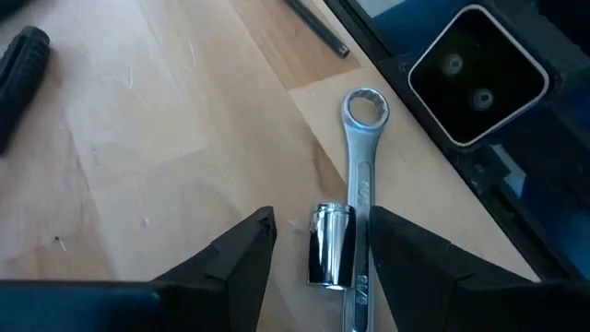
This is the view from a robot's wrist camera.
> Are you pointing at the wrench closely enough that the miss is under 4.8 centimeters? Answer in JSON.
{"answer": true}
> Along the approach direction, how far is the wrench past the fingertips, in centimetres? Answer in JSON.
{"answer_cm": 2.2}
> Give me the fingertip distance to the socket. Use centimetres. Answer in JSON.
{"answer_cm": 1.3}
